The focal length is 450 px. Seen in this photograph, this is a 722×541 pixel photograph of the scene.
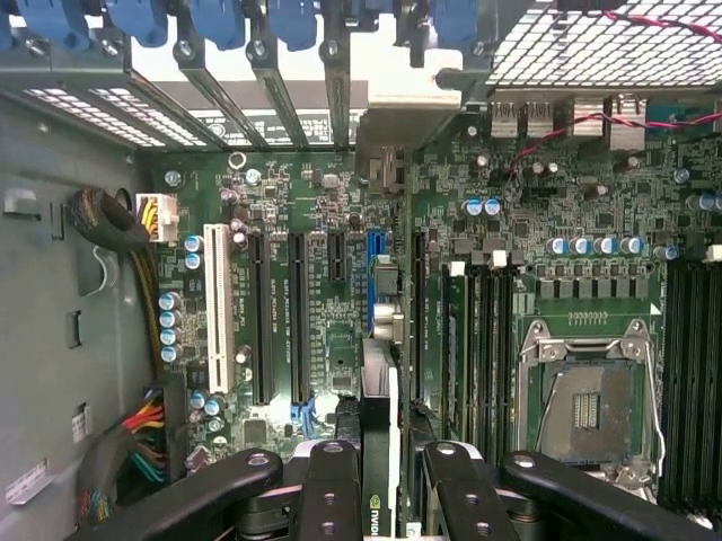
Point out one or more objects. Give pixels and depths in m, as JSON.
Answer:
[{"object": "CPU socket", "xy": [586, 411], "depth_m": 0.245}, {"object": "gpu", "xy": [381, 428], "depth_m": 0.128}]

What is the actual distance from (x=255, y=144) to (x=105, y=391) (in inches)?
5.31

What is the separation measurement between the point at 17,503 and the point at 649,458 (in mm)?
294

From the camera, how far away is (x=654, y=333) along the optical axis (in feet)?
0.800

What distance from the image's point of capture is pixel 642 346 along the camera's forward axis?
0.787 ft

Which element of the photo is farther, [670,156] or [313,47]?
[670,156]

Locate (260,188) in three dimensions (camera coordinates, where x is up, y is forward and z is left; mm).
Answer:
(46, 233, 52)

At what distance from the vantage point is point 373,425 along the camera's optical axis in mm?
128

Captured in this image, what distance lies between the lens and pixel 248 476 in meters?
0.091

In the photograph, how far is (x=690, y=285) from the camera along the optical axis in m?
0.238

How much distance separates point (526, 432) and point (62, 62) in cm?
25.8

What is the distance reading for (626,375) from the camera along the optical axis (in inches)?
9.56

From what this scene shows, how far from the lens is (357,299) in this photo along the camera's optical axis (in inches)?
9.36

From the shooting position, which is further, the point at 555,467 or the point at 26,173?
the point at 26,173

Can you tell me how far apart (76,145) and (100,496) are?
139mm

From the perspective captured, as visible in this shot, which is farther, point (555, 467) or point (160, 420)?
point (160, 420)

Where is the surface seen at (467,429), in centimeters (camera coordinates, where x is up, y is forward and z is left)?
(-8.4, 24.2, -5.9)

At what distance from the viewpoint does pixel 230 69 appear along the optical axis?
12.9cm
